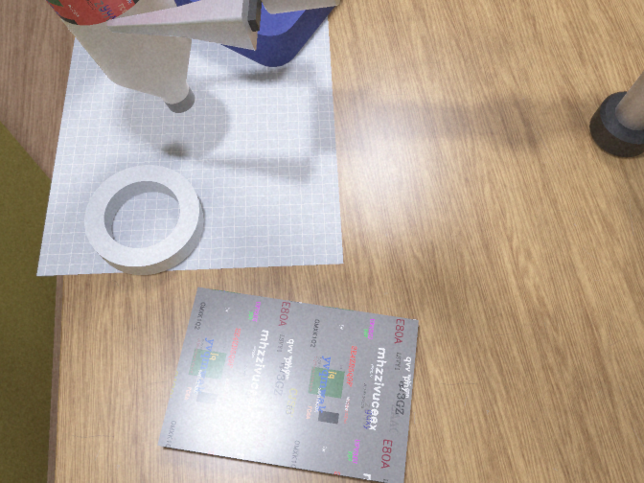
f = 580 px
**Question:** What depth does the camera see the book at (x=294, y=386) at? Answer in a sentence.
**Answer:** The book at (x=294, y=386) is at a depth of 53.1 centimeters.

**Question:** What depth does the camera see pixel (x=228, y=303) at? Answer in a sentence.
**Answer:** Pixel (x=228, y=303) is at a depth of 56.3 centimeters.

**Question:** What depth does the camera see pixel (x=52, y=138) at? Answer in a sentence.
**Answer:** Pixel (x=52, y=138) is at a depth of 142.9 centimeters.

